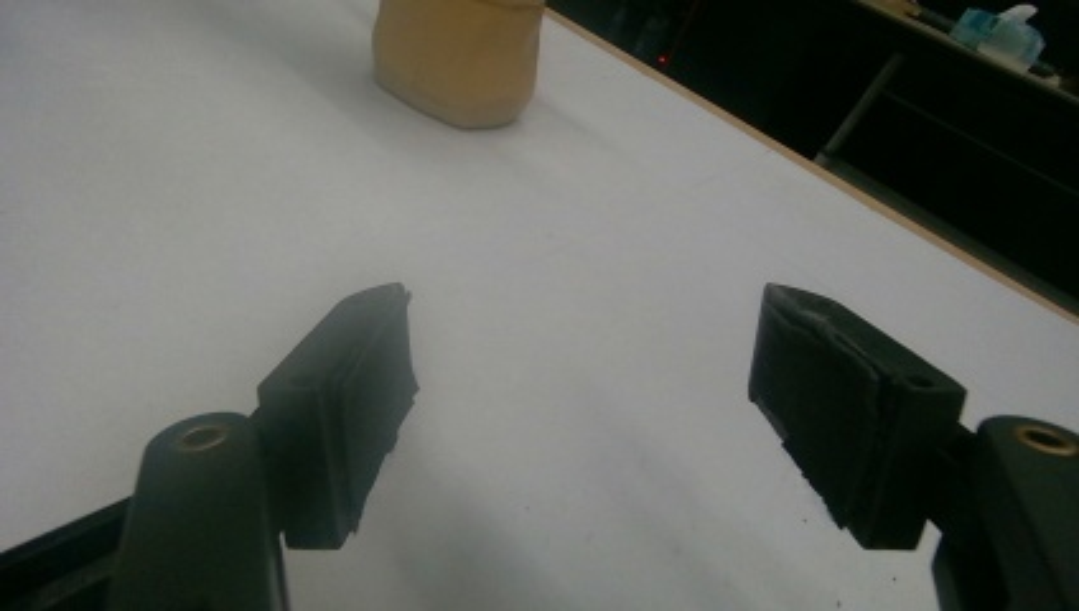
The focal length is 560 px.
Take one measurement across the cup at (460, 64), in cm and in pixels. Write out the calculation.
True span ~ 7.9 cm
Opposite edges: (375, 64), (535, 64)
Span in pixels = 535 - 375 = 160 px
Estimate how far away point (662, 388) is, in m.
0.182
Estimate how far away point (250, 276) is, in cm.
16.1
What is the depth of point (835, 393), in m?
0.077
